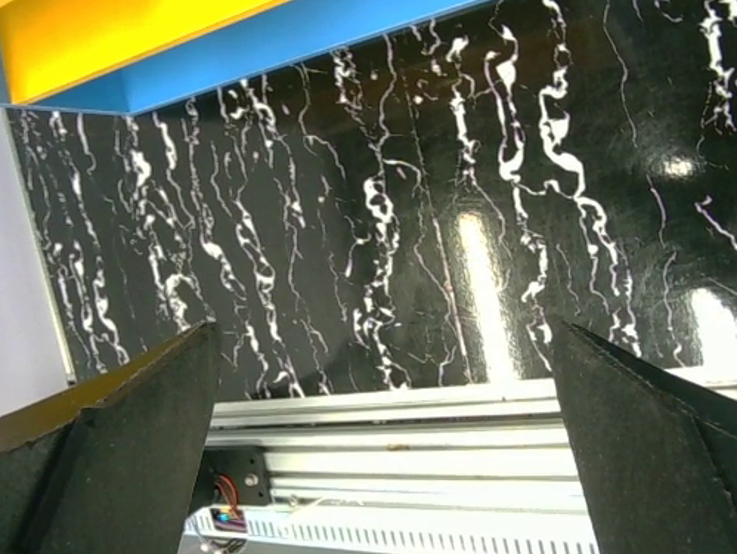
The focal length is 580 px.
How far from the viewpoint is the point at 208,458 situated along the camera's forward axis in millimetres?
695

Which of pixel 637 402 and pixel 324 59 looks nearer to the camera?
pixel 637 402

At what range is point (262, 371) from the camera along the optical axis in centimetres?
64.4

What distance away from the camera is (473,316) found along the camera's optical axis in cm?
50.8

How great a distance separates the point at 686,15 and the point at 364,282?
34.0cm

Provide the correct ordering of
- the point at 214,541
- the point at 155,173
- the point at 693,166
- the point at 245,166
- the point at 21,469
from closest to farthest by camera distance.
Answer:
the point at 21,469, the point at 693,166, the point at 245,166, the point at 155,173, the point at 214,541

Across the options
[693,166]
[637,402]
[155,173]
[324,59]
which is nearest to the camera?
[637,402]

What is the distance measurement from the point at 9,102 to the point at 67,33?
0.349ft

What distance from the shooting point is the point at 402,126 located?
0.509 meters

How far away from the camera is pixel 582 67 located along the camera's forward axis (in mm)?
426

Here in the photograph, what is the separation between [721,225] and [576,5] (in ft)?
0.635

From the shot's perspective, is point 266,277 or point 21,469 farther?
point 266,277

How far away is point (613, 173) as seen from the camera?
0.429 m

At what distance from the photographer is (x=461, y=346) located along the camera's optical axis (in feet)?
1.702

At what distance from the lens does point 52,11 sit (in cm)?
49.6

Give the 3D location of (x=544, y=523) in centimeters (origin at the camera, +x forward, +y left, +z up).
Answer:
(50.6, -15.5, -21.7)

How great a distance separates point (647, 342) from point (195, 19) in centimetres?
41.7

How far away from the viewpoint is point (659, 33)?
0.397 meters

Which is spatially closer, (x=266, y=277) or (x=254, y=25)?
(x=254, y=25)

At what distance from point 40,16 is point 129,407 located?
534mm

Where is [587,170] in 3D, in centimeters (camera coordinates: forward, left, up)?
(43.8, -16.9, 8.2)

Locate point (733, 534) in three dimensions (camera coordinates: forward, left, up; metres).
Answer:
(0.072, -0.046, -0.033)

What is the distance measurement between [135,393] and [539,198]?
1.339 feet
